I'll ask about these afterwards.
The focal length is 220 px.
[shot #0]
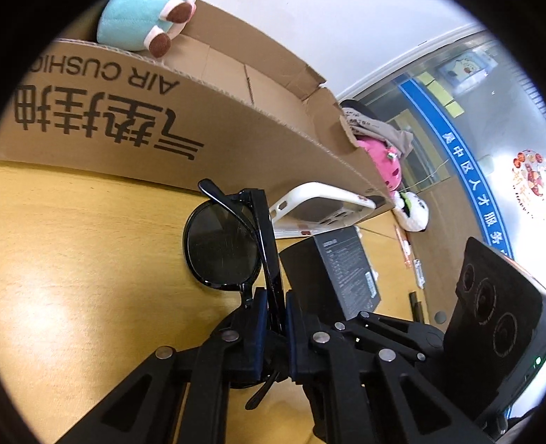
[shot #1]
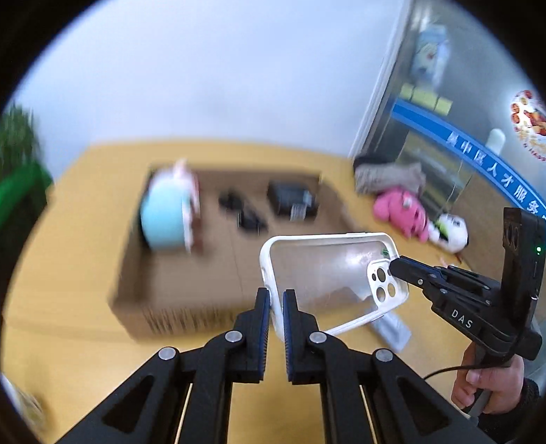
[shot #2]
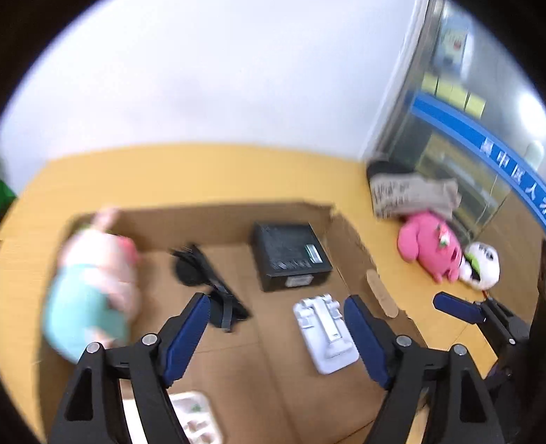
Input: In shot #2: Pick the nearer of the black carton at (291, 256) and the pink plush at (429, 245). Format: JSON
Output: {"result": "black carton"}
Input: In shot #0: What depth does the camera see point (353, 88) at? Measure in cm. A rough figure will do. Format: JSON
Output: {"result_cm": 86}
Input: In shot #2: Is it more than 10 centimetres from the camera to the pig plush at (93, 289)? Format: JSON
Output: {"result": true}
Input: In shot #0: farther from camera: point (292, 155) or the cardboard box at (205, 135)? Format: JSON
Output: {"result": "point (292, 155)"}
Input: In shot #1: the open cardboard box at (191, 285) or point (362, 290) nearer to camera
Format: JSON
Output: {"result": "point (362, 290)"}
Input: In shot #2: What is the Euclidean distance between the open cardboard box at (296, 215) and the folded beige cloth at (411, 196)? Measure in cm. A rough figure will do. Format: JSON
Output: {"result_cm": 39}
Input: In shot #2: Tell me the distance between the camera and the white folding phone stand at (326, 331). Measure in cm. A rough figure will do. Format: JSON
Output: {"result_cm": 23}
